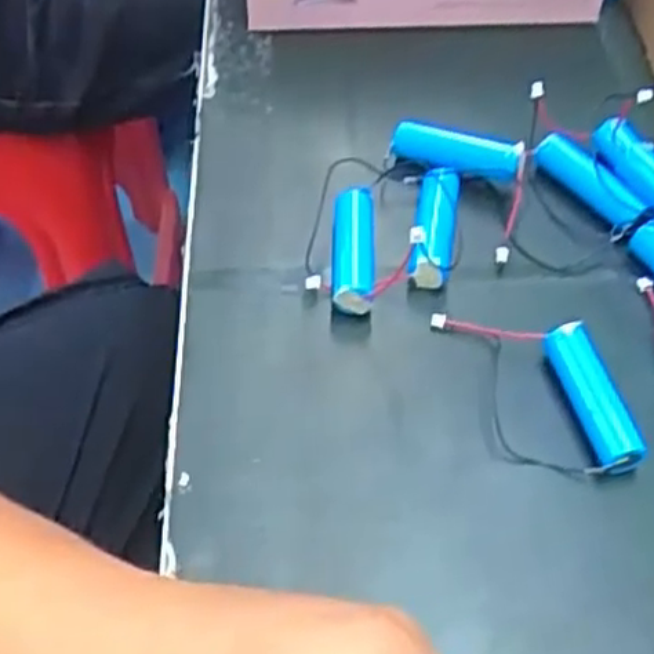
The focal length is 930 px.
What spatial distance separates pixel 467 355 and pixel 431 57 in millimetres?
171

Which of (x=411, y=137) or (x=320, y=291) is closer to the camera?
(x=320, y=291)

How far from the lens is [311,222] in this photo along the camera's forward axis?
34.1 cm

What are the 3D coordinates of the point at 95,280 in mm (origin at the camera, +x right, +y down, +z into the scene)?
(-140, -28, 564)

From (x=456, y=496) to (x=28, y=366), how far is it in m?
0.306

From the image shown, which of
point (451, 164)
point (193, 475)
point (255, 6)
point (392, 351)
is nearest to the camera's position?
point (193, 475)

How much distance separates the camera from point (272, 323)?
0.321m

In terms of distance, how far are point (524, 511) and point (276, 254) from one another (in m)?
0.125

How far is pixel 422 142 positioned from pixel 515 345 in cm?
9.1

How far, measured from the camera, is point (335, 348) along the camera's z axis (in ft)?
1.050

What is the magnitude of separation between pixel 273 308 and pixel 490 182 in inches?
4.20

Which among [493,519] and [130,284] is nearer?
[493,519]

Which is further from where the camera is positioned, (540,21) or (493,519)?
(540,21)

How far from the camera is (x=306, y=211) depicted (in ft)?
1.126

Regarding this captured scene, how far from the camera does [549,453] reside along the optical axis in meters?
0.293

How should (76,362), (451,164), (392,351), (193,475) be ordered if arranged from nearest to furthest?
(193,475)
(392,351)
(451,164)
(76,362)

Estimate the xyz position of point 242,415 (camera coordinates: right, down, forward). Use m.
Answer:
(-0.027, 0.028, 0.293)

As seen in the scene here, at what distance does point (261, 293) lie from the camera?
0.329m

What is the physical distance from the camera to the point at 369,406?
305 millimetres

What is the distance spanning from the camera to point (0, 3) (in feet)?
2.405

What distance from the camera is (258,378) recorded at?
0.303m

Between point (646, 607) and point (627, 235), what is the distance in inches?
5.53

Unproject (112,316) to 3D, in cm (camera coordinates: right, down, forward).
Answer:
(-12.3, -0.6, 53.2)
